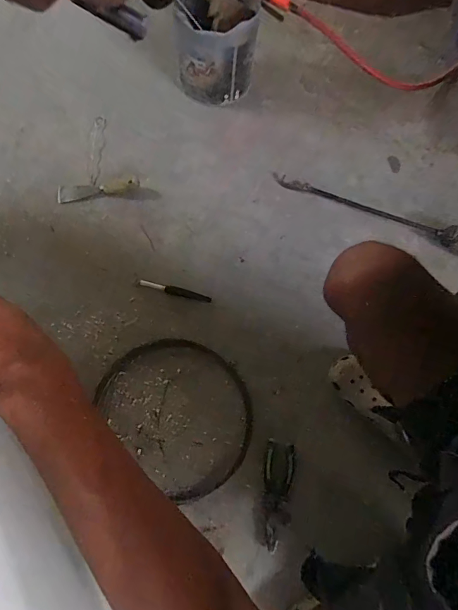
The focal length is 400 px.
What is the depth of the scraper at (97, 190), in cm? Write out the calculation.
Edges: (57, 195), (139, 186)
Actual span across the view ≈ 18.7 cm
Span in the image = √((139 - 57)² + (195 - 186)²) = 82 px
Depth = focal length × actual span / span in the image = 400 × 18.7 / 82 = 91.2 cm
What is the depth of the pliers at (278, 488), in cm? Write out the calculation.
Edges: (281, 442), (270, 552)
Actual span across the view ≈ 19.2 cm
Span in the image = √((281 - 270)² + (552 - 442)²) = 111 px
Depth = focal length × actual span / span in the image = 400 × 19.2 / 111 = 69.2 cm
